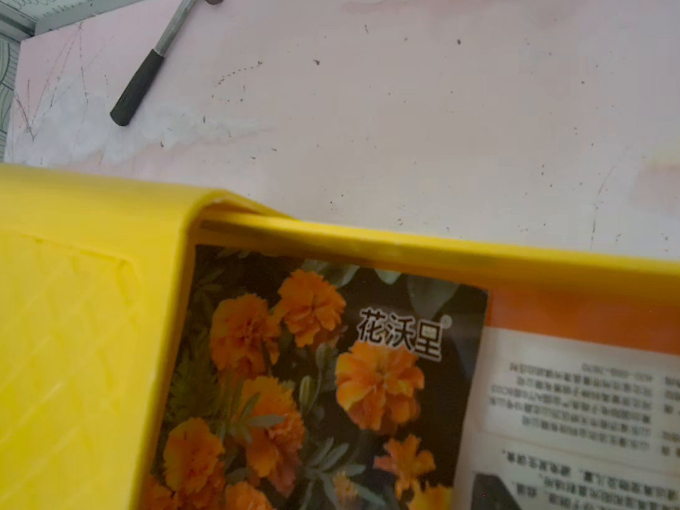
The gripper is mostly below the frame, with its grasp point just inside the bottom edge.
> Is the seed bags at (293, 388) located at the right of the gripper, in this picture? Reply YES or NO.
NO
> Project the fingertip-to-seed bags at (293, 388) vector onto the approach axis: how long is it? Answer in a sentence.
The forward offset of the seed bags at (293, 388) from the gripper's fingertips along the gripper's axis is 0.034 meters.
